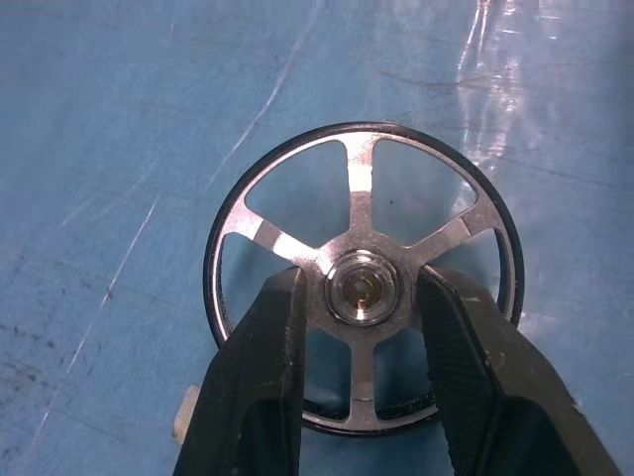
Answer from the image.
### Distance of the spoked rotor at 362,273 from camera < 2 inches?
Nope.

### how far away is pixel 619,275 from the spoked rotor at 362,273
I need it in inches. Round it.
3 inches.

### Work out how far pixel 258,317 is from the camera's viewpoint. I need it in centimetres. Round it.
7 centimetres.

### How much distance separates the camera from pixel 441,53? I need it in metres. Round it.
0.15 metres.

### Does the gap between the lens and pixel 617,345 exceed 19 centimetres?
Nope.

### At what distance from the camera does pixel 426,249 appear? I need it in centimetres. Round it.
9 centimetres.

